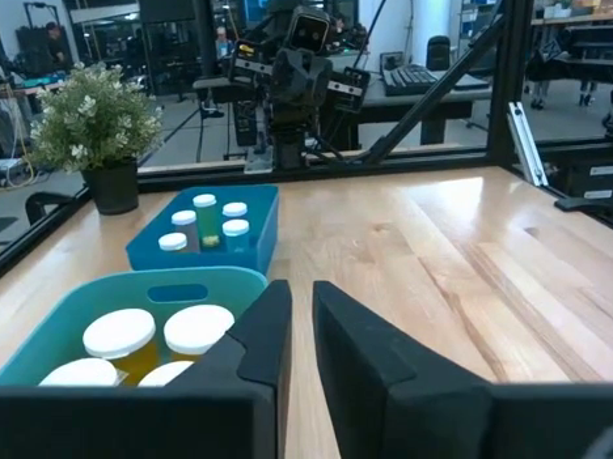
1. What side-to-side motion aligns the claw with the teal bin at (163, 290)?
Should be 8.9 cm to the left.
2. sideways offset the white cap at (117, 335) vs gripper
I'd say 10.3 cm to the left.
3. Can you tell me the distance from the gripper's fingers to the blue bin at (148, 258)?
Roughly 29.6 cm.
